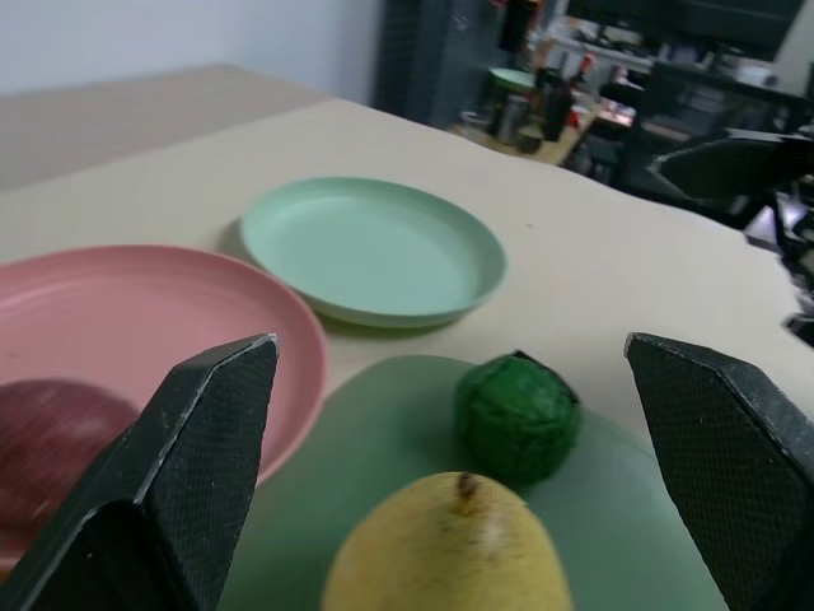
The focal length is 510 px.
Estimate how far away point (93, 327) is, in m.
0.266
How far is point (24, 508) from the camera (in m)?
0.162
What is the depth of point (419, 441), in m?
0.246
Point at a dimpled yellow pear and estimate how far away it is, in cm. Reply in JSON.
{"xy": [453, 544], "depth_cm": 11.9}
